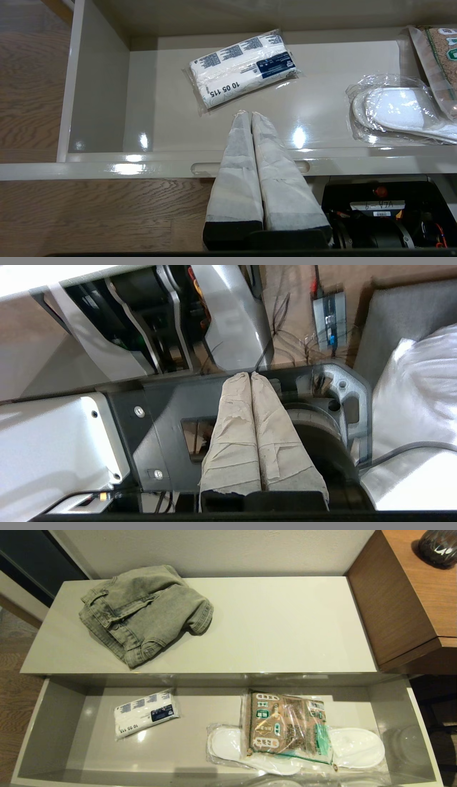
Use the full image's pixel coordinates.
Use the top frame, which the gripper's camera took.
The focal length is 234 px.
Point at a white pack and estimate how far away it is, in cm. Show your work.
Location: (242, 68)
Opposite edges: (231, 44), (249, 92)
Apparent span = sqrt((249 - 231)^2 + (92 - 44)^2) = 51 px
Actual span ≈ 10.0 cm
Distance from the camera = focal length * actual span / apparent span = 234 * 10.0 / 51 = 45.9 cm
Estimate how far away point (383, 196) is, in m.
0.565
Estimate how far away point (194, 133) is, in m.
0.456
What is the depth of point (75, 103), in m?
0.334
